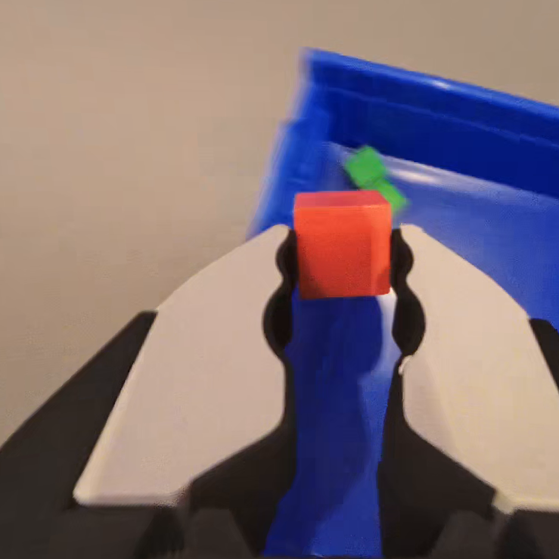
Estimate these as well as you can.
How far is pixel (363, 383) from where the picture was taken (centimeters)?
Seen from the camera, pixel (363, 383) lies at a depth of 30.6 cm.
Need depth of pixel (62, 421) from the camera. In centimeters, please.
The distance from the camera to pixel (62, 421) is 7.7 cm.
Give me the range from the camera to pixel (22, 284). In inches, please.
In this image, the depth of pixel (22, 284) is roughly 13.4 in.
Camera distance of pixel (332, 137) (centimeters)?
The estimated depth of pixel (332, 137) from the camera is 29.4 cm.
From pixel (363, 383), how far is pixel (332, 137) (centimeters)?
A straight line from pixel (363, 383) to pixel (332, 137) would be 15.7 cm long.
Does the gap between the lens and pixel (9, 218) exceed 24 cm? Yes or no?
yes
